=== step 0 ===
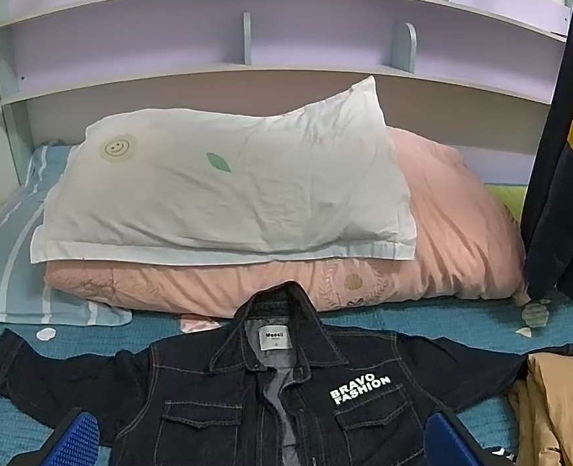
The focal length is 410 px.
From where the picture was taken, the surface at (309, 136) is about 81.8 cm away.
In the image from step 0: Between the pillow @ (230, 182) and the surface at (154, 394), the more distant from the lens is the pillow @ (230, 182).
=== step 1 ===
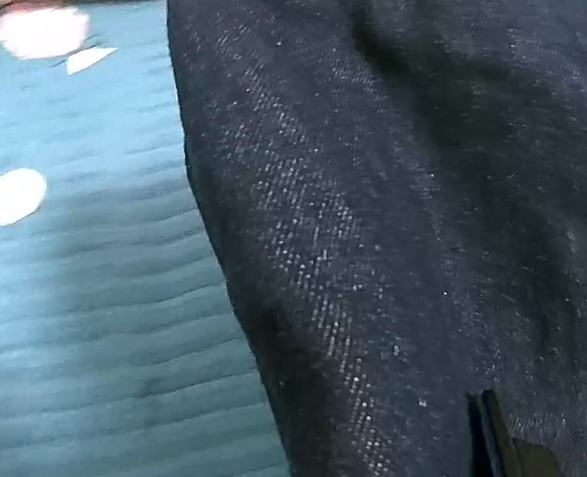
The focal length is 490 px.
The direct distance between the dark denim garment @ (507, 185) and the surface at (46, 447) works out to 26.3 cm.
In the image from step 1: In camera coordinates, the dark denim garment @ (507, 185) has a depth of 12.5 cm.
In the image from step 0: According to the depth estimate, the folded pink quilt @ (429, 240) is 72.2 cm from the camera.
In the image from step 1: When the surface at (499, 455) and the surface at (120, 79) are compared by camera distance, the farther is the surface at (120, 79).
